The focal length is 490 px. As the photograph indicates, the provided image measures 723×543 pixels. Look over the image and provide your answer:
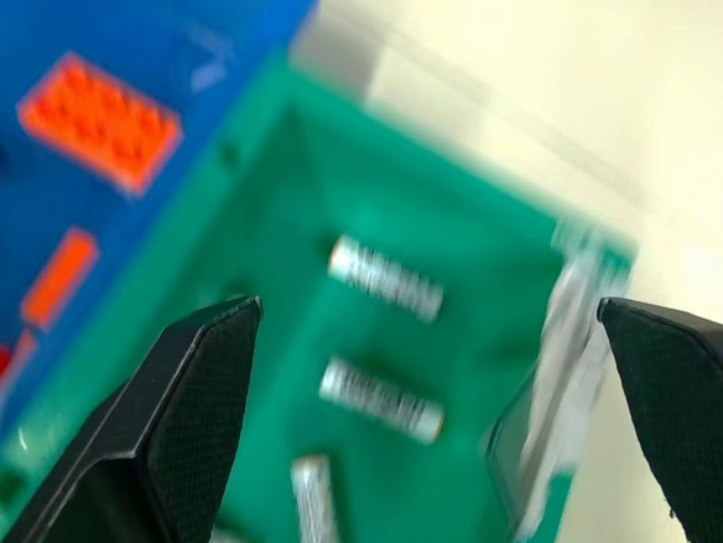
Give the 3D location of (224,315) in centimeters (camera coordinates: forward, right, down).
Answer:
(8.3, -2.3, 0.7)

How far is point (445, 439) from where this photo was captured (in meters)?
0.193

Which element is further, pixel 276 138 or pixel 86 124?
pixel 86 124

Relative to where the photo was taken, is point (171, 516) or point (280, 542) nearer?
point (171, 516)

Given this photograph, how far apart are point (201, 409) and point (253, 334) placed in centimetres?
2.9

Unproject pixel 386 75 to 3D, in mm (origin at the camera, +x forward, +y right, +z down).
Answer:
(244, 13, -98)

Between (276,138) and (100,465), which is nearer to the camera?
(100,465)

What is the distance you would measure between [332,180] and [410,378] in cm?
8.5

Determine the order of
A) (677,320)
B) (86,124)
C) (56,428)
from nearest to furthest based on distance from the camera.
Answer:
1. (677,320)
2. (56,428)
3. (86,124)

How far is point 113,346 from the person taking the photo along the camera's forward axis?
0.115 metres

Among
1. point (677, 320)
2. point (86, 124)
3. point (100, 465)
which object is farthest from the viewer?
point (86, 124)

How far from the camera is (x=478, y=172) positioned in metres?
0.153

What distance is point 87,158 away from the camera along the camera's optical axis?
0.592 feet

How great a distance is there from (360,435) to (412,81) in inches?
6.80

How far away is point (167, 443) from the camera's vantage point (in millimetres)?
61

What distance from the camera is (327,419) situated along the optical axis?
189 millimetres

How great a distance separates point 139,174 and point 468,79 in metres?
0.173

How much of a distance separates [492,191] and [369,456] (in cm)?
10.8

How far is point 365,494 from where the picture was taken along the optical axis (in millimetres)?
181

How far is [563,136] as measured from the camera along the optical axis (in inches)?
10.55

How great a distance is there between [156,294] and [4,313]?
0.285 ft

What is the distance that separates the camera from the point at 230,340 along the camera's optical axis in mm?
83

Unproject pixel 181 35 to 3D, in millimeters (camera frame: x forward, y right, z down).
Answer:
(211, -78, -103)
